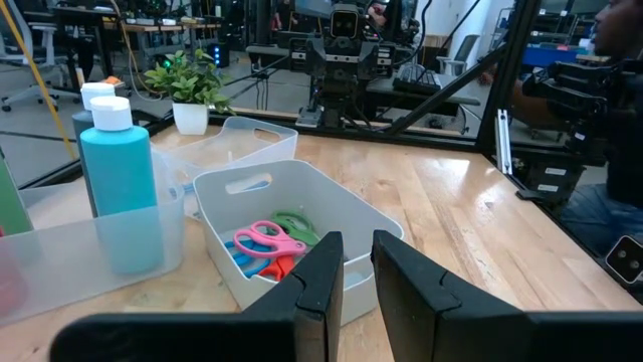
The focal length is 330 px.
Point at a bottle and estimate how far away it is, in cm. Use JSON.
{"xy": [115, 142], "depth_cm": 25.6}
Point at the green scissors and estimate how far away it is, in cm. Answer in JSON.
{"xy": [295, 224], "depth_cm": 40.8}
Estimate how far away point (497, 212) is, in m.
0.50
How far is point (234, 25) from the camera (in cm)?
588.3
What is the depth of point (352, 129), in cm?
77.8
